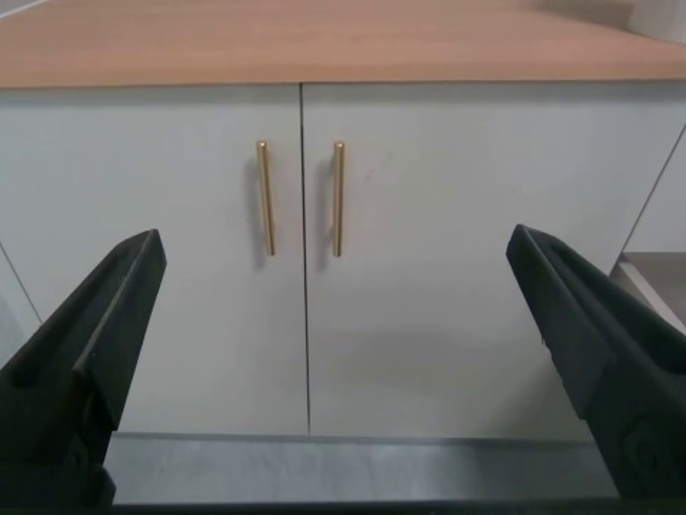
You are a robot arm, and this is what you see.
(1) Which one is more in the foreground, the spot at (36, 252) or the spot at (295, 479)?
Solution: the spot at (36, 252)
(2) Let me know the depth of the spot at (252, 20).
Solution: 64.6 cm
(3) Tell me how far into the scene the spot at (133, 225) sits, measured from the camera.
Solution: 57.0 cm
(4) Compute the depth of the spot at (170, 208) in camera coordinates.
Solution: 55.7 cm
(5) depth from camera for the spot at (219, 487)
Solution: 93.5 cm
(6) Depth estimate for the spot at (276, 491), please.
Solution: 93.6 cm
